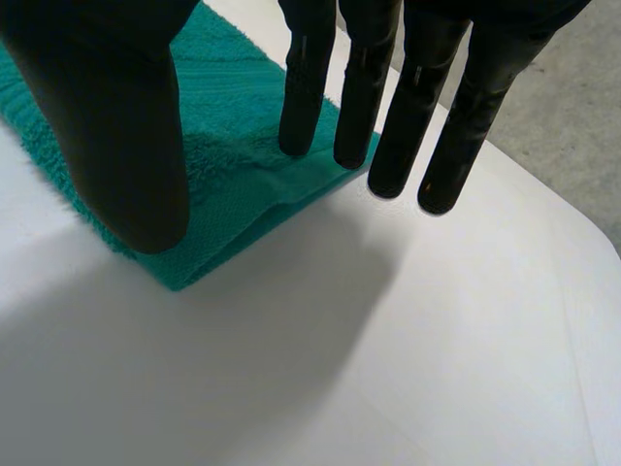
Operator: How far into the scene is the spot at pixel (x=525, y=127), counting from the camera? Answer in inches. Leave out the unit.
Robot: 21.4
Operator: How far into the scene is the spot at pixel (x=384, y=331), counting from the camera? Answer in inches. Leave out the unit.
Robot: 5.9
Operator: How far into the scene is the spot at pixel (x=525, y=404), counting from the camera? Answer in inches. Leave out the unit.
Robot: 6.4
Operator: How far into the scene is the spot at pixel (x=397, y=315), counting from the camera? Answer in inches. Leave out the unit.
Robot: 6.2
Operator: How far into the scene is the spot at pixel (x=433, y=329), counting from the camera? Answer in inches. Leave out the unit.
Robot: 6.5
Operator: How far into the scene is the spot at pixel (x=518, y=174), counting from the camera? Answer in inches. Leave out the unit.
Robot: 19.9
